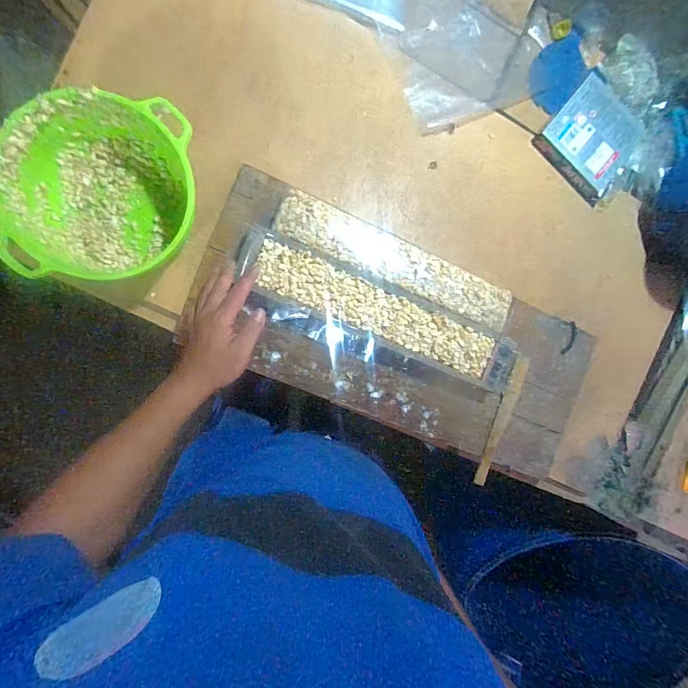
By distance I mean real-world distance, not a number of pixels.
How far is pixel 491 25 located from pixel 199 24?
448 millimetres

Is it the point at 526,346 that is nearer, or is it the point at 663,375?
the point at 526,346

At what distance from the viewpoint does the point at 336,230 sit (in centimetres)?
50.7

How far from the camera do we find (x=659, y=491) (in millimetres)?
648

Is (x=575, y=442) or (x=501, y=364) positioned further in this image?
(x=575, y=442)

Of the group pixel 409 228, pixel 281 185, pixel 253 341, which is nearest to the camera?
pixel 253 341

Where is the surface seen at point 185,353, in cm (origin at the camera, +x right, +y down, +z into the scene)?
(-19.2, 1.2, 43.4)

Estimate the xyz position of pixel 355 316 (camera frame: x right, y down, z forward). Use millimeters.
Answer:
(17, -39, 517)

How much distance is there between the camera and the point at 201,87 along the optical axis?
51.1cm

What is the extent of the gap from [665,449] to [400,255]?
0.598 meters

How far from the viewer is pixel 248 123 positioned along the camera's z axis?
52.2 cm

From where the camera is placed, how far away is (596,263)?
63.0 centimetres

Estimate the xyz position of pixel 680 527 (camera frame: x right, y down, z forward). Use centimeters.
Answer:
(67.6, 36.9, 71.8)

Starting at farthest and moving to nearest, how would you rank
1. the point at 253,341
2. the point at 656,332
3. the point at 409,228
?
the point at 656,332
the point at 409,228
the point at 253,341

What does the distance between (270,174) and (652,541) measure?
96.2cm

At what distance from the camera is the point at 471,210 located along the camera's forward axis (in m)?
0.597

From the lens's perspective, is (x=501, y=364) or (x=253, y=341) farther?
(x=501, y=364)

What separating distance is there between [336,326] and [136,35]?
485 millimetres

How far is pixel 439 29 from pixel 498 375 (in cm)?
55.2

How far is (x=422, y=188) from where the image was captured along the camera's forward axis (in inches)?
22.72

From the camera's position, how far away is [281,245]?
49.6 cm

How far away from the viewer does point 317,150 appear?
1.753ft

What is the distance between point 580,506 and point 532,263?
0.444 metres
